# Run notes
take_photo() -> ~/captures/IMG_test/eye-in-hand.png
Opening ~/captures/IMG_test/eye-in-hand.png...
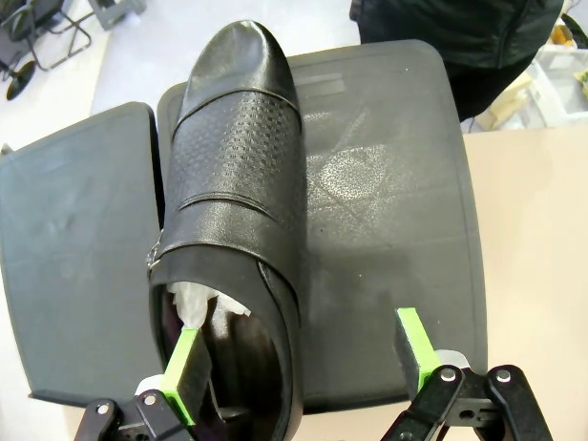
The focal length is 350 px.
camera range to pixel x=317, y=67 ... 229 mm
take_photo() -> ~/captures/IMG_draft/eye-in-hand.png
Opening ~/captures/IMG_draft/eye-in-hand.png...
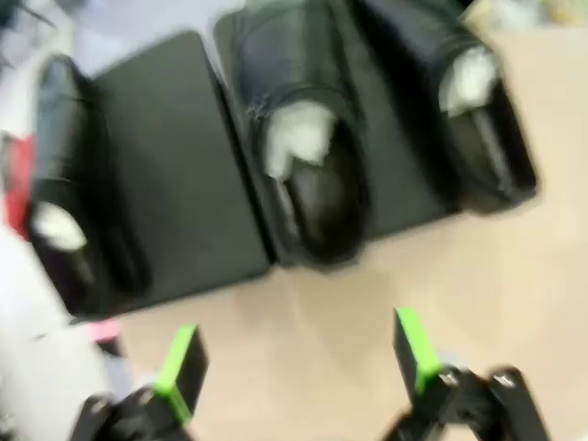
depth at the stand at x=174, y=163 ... 302 mm
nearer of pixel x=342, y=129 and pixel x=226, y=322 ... Pixel x=342, y=129
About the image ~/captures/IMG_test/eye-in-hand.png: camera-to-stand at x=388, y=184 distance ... 222 mm
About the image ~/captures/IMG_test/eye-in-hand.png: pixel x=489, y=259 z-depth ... 287 mm
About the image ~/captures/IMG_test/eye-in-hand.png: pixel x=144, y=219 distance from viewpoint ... 239 mm
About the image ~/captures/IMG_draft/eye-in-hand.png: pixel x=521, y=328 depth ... 330 mm
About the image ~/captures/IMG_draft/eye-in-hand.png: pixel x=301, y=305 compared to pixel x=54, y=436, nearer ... Pixel x=301, y=305
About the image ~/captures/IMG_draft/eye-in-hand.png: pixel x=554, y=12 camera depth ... 1153 mm
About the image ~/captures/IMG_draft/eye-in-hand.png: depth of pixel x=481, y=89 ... 212 mm
